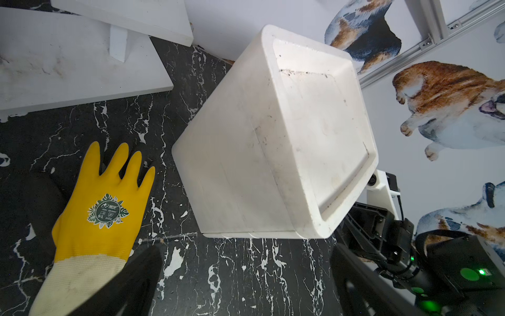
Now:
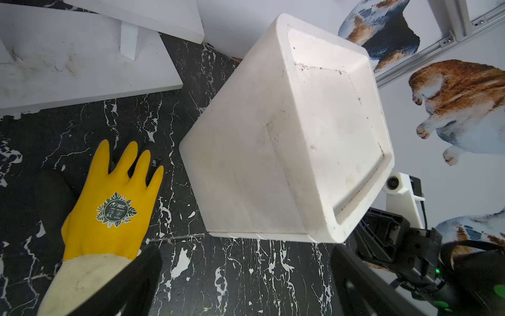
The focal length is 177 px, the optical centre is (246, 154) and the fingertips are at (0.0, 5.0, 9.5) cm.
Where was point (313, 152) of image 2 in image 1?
[299, 154]
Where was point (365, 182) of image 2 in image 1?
[350, 180]
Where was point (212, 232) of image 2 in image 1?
[206, 233]
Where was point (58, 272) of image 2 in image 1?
[49, 274]
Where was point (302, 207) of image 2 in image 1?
[290, 206]
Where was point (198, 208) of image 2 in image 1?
[190, 208]
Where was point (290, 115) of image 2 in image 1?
[276, 120]
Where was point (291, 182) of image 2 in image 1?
[279, 183]
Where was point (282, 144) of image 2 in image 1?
[269, 147]
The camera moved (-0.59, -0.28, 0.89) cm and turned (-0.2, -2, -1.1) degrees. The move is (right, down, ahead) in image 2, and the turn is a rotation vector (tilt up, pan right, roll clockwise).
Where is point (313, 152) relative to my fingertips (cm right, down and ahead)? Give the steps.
In image 1: (299, 154)
Lens distortion: small
Without the rotation = (299, 154) rotated by (0.2, 2, 1.1) degrees = (306, 154)
Shift in x = 306 − 313 = -7 px, too small to triangulate
Depth ≈ 14.1 cm
Right of the camera = (x − centre x) × depth / focal length = (313 − 246) × 14.1 / 177 = 5.3 cm
Down from the camera = (y − centre y) × depth / focal length = (152 − 154) × 14.1 / 177 = -0.2 cm
Offset = (right, down, depth) − fingertips = (5.3, -0.2, 14.1) − (0.0, 5.0, 9.5) = (5.3, -5.2, 4.6) cm
Would closing now pinch that exact spot? no
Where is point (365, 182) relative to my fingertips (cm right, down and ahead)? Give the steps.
In image 1: (350, 180)
Lens distortion: small
Without the rotation = (350, 180) rotated by (0.2, 2, 1.1) degrees = (358, 182)
Shift in x = 358 − 365 = -7 px, too small to triangulate
Depth ≈ 23.9 cm
Right of the camera ≈ 16.2 cm
Down from the camera ≈ 3.5 cm
Offset = (right, down, depth) − fingertips = (16.2, 3.5, 23.9) − (0.0, 5.0, 9.5) = (16.2, -1.5, 14.4) cm
Would closing now pinch that exact spot? no
